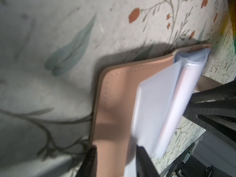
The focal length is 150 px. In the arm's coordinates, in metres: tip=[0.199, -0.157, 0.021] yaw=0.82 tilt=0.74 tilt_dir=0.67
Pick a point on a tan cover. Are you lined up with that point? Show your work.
Tan cover: at (112, 97)
Spot straight below the gripper: (107, 149)
Offset right in the image ≈ 0.006 m
Offset up in the image ≈ 0.038 m
Image right, in the arm's axes = (cos(yaw), sin(yaw)) = (cos(0.82), sin(0.82)) = (0.682, 0.731)
Image up, in the arm's axes = (-sin(yaw), cos(yaw)) = (-0.731, 0.682)
Move = offset right × image right + offset up × image up = 0.006 × (0.682, 0.731) + 0.038 × (-0.731, 0.682) = (-0.024, 0.030) m
Goal = tip + move = (0.199, -0.157) + (-0.024, 0.030) = (0.175, -0.127) m
Distance to move = √((-0.024)² + 0.030²) = 0.038 m
Lined up (within 0.02 m)? 0.038 ≥ 0.02, so no
